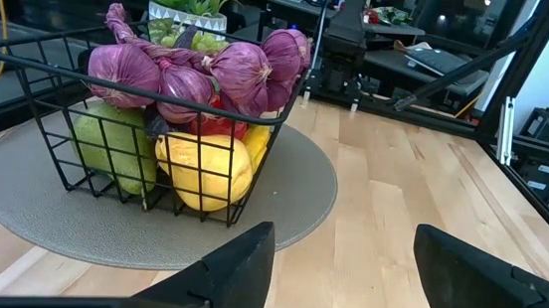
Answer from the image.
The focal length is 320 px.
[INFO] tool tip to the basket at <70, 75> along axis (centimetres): 13.4
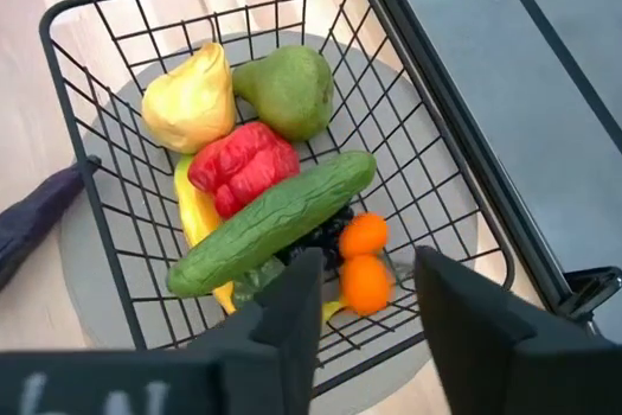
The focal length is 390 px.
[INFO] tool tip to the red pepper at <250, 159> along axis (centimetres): 16.4
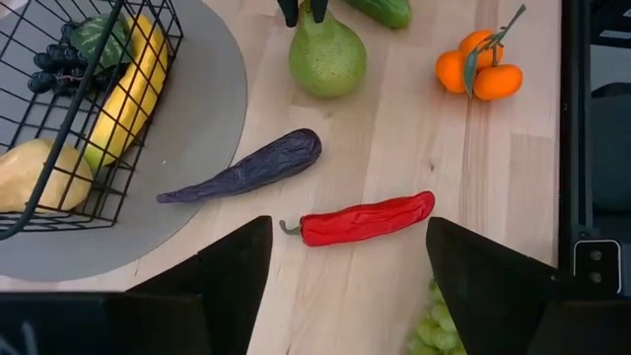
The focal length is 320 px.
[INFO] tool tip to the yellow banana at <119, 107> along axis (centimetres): 22.6
